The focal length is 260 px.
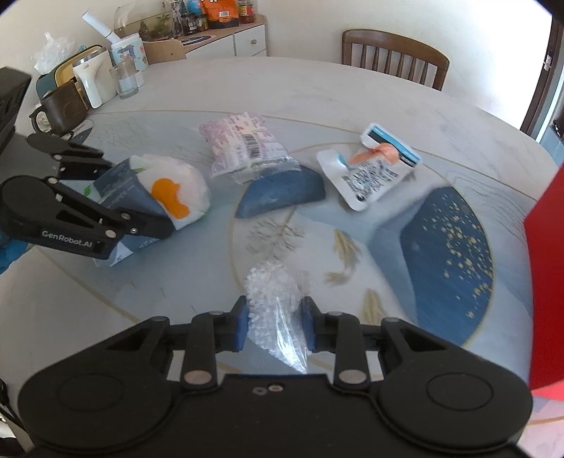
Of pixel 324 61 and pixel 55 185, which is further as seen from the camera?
pixel 324 61

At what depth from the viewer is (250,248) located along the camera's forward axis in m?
0.21

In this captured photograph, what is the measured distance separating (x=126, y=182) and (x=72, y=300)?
12.3 centimetres

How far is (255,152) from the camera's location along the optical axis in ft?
0.77

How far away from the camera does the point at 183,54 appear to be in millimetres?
595

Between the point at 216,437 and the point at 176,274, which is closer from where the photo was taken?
the point at 216,437

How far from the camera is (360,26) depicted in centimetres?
80.2

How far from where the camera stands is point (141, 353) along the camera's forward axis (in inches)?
2.44

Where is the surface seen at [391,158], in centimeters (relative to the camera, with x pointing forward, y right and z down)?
(25.4, 12.4, -8.9)

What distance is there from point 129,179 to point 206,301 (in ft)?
0.36

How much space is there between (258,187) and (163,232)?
0.329 feet

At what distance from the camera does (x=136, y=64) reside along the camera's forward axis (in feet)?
1.83

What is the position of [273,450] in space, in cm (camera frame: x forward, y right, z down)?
(3.6, -0.1, 3.8)

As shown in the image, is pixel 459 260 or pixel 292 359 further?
pixel 459 260

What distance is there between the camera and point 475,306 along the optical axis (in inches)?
6.59

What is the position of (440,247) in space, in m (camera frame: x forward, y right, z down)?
(0.202, 0.147, 0.006)

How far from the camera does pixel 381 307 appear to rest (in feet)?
0.58

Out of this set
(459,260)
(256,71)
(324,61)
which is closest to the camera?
(459,260)

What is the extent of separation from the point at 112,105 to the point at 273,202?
0.49 metres

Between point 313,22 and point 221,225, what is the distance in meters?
1.17

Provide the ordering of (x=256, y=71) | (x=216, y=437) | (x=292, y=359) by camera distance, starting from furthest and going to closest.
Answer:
(x=256, y=71) → (x=292, y=359) → (x=216, y=437)

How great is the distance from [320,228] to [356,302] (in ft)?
0.23

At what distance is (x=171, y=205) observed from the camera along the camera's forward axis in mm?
193
